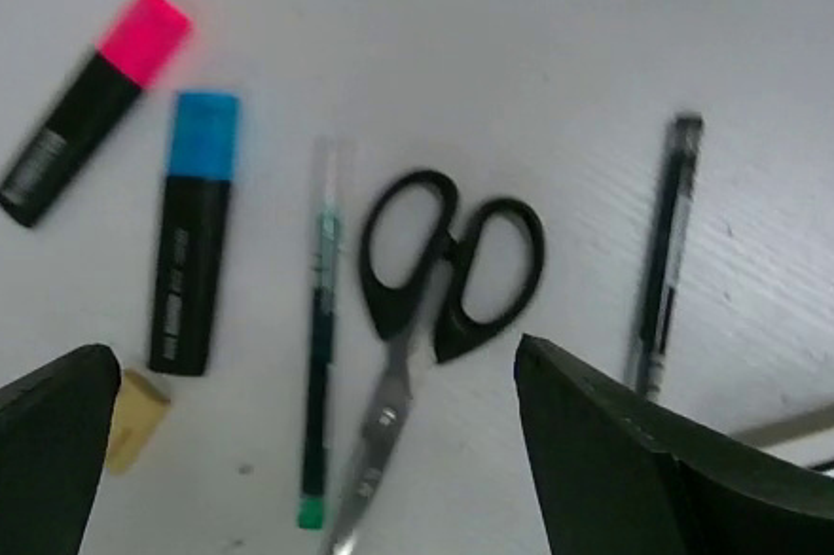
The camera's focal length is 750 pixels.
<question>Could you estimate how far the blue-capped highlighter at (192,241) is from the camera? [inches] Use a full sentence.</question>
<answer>The blue-capped highlighter at (192,241) appears at a camera distance of 10.7 in.</answer>
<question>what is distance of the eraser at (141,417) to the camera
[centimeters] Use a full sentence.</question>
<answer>From the lens, the eraser at (141,417) is about 27.2 cm away.</answer>
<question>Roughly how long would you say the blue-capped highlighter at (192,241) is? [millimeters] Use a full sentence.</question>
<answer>The longest visible dimension of the blue-capped highlighter at (192,241) is 104 mm.</answer>
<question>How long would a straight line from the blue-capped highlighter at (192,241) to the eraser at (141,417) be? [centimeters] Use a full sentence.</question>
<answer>Taking depth into account, the blue-capped highlighter at (192,241) and the eraser at (141,417) are 6.7 cm apart.</answer>
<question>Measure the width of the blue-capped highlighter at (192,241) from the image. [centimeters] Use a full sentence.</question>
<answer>In reality, the blue-capped highlighter at (192,241) is 2.4 cm wide.</answer>
